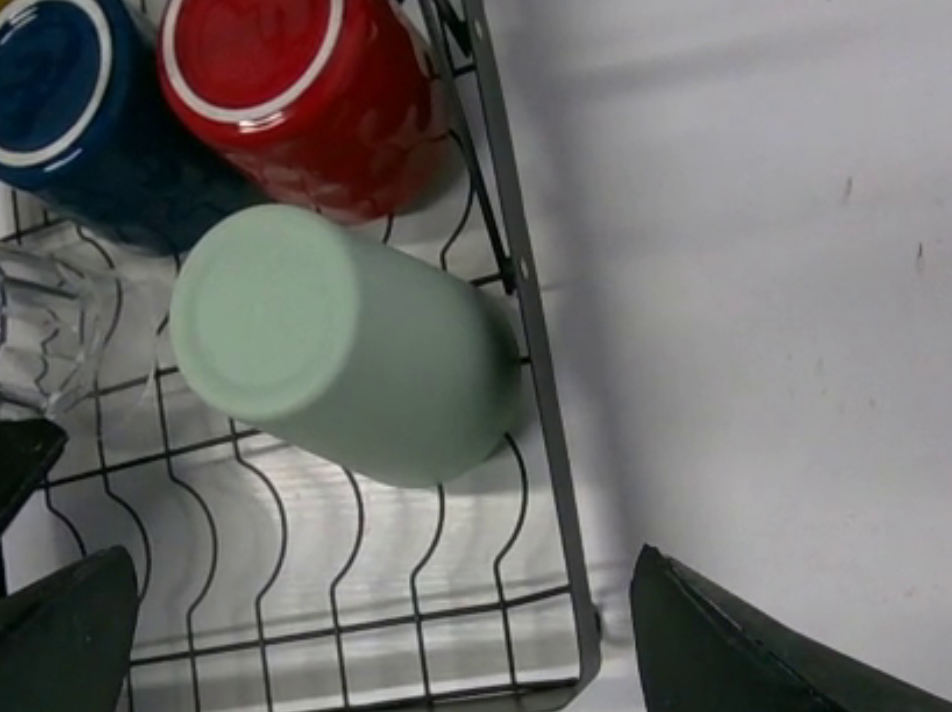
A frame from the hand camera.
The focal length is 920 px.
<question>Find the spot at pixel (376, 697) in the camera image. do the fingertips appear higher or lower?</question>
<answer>higher</answer>
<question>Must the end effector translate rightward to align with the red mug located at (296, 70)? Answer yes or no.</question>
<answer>no</answer>
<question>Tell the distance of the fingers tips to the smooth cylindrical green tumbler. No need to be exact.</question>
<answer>approx. 11 cm</answer>
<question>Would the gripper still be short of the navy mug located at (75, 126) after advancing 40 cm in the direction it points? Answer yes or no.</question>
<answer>no</answer>
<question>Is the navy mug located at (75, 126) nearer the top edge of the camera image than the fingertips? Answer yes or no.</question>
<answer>yes</answer>
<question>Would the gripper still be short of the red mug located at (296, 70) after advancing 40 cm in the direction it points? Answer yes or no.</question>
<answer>no</answer>
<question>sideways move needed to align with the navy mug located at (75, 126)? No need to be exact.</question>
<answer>12 cm left</answer>
